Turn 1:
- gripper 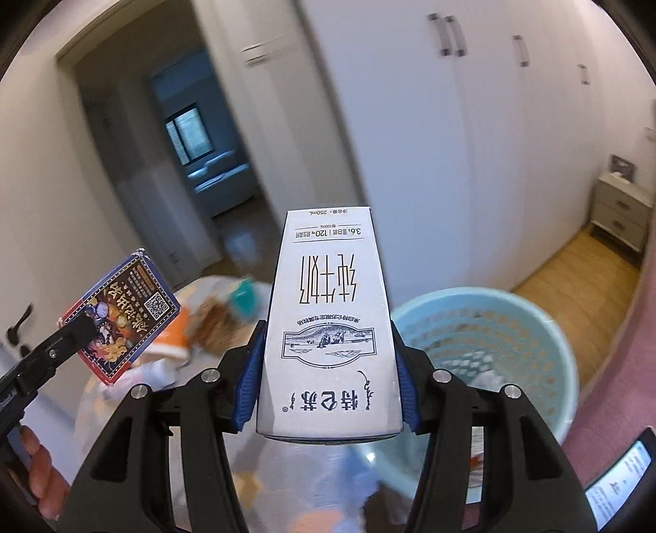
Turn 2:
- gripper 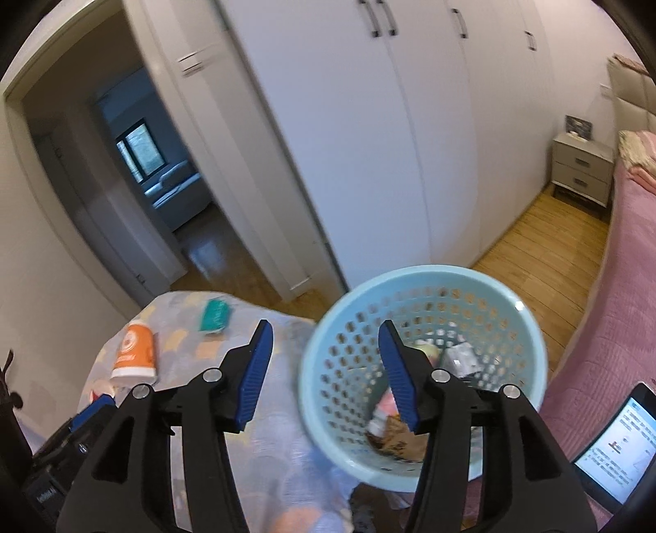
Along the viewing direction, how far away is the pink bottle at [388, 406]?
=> roughly 12.3 in
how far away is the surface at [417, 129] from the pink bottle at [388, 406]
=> roughly 26.2 in
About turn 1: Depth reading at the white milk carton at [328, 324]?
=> roughly 4.0 in
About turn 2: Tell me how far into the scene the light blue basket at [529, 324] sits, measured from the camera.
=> roughly 7.9 in
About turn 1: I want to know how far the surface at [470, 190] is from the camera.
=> roughly 24.7 in
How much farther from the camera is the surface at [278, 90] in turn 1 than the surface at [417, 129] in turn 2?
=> 7.9 in
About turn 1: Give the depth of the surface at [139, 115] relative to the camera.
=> roughly 57.2 in
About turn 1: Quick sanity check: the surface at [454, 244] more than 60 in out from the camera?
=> no
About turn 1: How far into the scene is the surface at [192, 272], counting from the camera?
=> roughly 92.4 in
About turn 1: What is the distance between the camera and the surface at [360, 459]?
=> roughly 7.9 in
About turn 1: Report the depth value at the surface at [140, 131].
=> roughly 60.0 in
